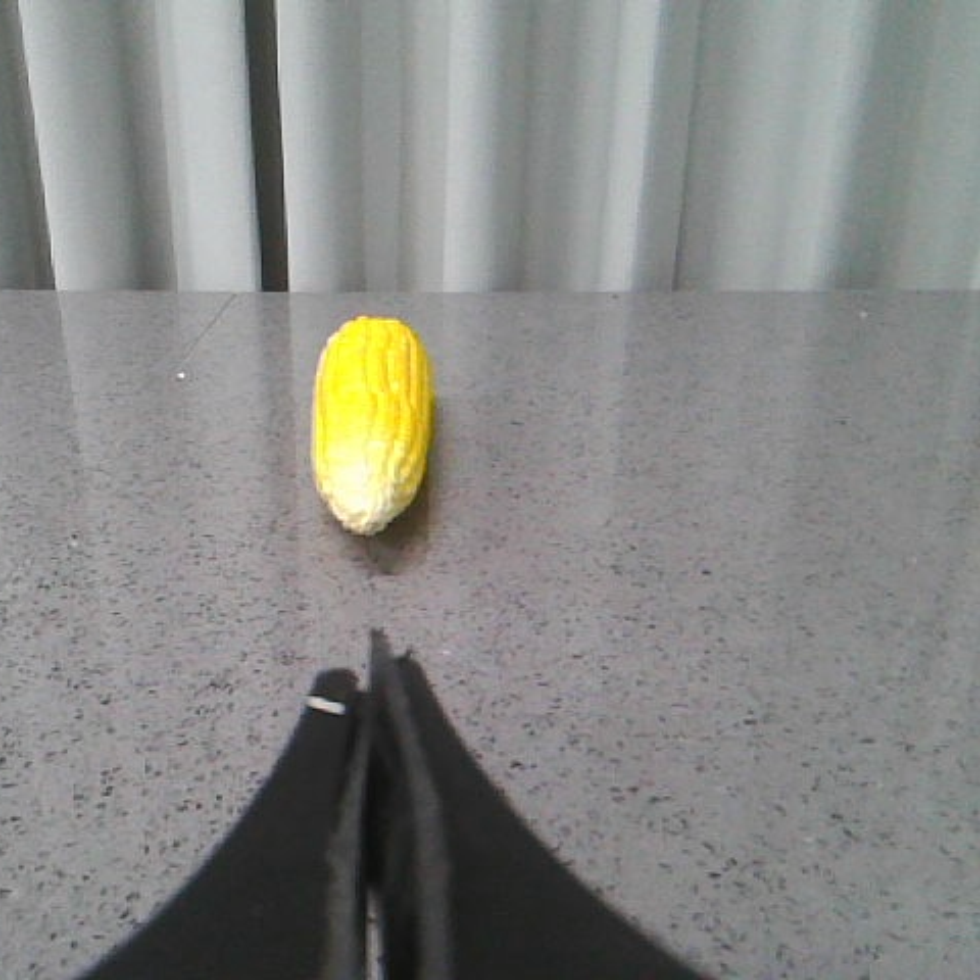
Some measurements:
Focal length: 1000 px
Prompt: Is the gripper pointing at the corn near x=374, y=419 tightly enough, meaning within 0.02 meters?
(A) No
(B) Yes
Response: (A) No

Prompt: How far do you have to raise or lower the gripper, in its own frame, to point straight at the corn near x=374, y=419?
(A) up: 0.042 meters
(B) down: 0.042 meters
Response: (B) down: 0.042 meters

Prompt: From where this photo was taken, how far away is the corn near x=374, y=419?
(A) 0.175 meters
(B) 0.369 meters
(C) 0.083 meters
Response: (B) 0.369 meters

